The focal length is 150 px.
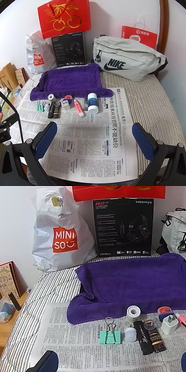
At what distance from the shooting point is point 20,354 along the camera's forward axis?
0.28 meters

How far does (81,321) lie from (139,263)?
0.27 m

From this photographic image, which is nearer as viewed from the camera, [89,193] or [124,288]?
[124,288]

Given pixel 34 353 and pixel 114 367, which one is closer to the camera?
pixel 114 367

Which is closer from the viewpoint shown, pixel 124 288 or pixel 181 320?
pixel 181 320

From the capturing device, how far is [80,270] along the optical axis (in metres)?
0.46

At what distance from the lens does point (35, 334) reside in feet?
1.06

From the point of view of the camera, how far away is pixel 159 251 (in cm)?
56.3

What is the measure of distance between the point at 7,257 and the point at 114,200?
0.64 meters

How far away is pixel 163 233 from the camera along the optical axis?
530 mm

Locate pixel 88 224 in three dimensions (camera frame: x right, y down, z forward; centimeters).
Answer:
(-2.4, -21.6, 55.0)

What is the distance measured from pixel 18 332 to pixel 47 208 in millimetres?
354

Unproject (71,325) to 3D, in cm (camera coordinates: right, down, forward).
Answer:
(-5.2, 10.6, 32.6)

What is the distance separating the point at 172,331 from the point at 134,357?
10.1 centimetres

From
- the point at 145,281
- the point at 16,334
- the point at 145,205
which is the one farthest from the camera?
the point at 145,205

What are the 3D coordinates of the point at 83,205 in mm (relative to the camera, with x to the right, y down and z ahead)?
(-45, -286, 522)

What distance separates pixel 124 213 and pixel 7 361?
1.837ft

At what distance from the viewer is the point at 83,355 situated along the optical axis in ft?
0.84

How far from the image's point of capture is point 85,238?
50.2 centimetres

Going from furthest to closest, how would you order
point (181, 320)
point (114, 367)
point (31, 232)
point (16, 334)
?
point (31, 232)
point (16, 334)
point (181, 320)
point (114, 367)

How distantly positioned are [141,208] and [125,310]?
36.2 centimetres

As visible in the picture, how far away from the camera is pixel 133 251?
55.8 cm

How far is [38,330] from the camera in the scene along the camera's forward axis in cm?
33.6
